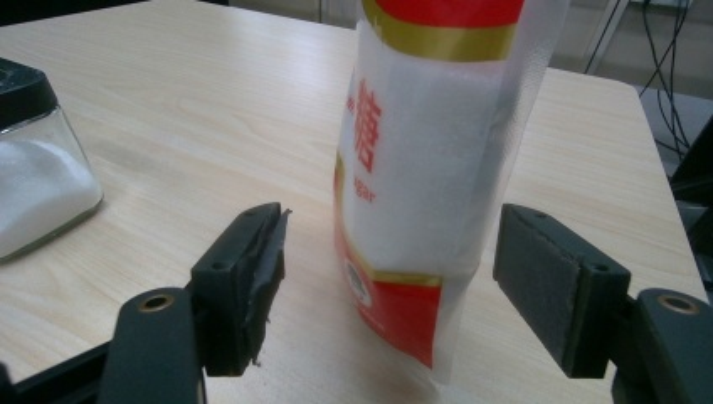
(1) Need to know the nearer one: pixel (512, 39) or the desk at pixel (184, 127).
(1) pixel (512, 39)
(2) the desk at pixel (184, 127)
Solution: 1
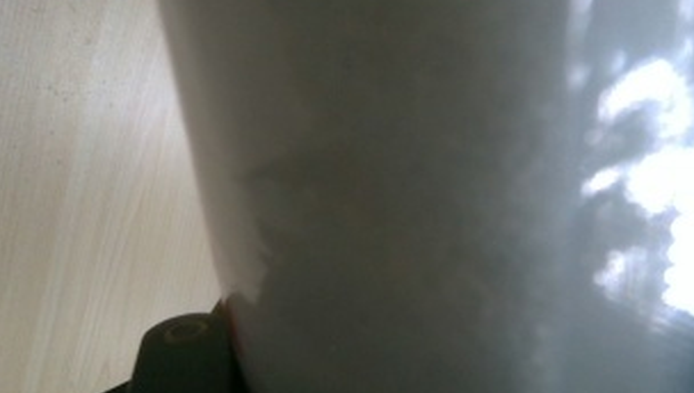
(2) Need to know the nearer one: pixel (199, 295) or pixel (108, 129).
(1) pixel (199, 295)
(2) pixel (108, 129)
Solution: 2
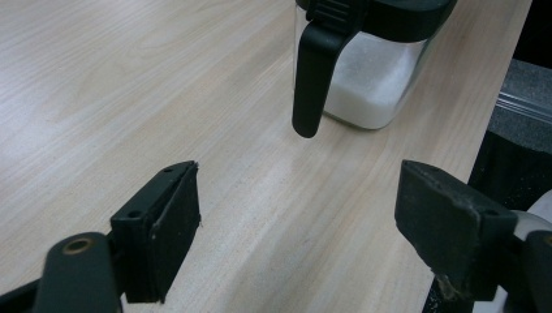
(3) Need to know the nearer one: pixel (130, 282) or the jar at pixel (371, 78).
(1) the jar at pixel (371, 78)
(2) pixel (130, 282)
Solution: 2
